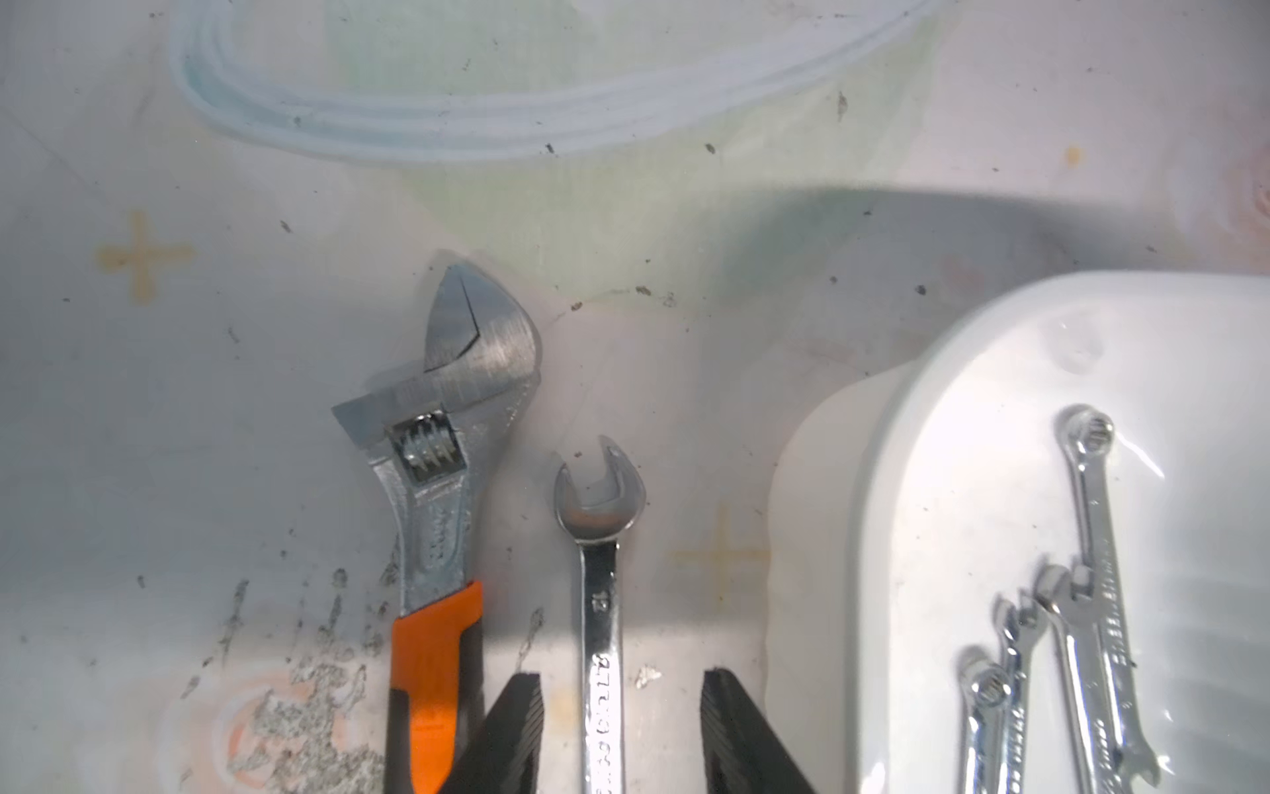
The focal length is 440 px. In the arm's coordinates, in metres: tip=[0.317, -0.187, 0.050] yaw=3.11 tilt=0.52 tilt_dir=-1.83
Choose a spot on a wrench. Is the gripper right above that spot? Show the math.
Wrench: pixel (600, 619)
Spot straight below the gripper: (606, 610)
Gap right in the picture ~ -0.002 m
Gap up in the picture ~ -0.002 m
Picture right, in the arm's axes = (cos(yaw), sin(yaw)) = (cos(3.11), sin(3.11)) = (-1.000, 0.032)
Picture up, in the arm's axes = (-sin(yaw), cos(yaw)) = (-0.032, -1.000)
Move = gap right * picture right + gap up * picture up = -0.002 * (-1.000, 0.032) + (-0.002) * (-0.032, -1.000) = (0.002, 0.002) m
New position = tip + move = (0.317, -0.187) + (0.002, 0.002) = (0.319, -0.185) m
Length of the move = sqrt(0.002**2 + 0.002**2) = 0.003 m
Lined up (within 0.02 m)? 0.003 < 0.02, so yes
